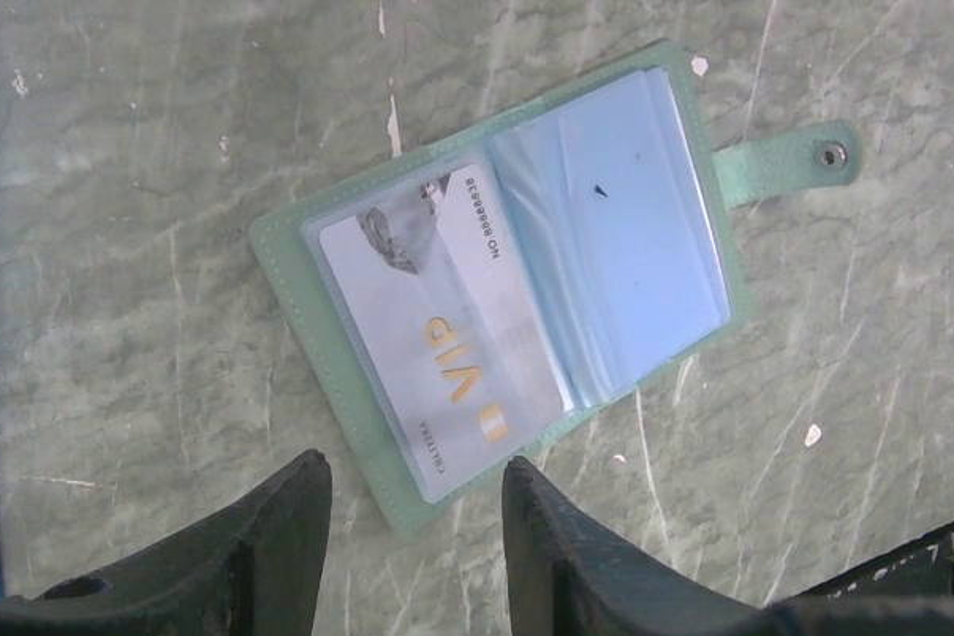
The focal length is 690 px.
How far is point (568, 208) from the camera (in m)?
0.21
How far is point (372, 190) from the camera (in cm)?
19.7
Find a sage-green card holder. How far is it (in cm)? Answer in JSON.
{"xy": [502, 276], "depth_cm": 21.0}
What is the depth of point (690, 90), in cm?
23.9
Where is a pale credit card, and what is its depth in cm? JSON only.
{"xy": [423, 260], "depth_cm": 20.0}
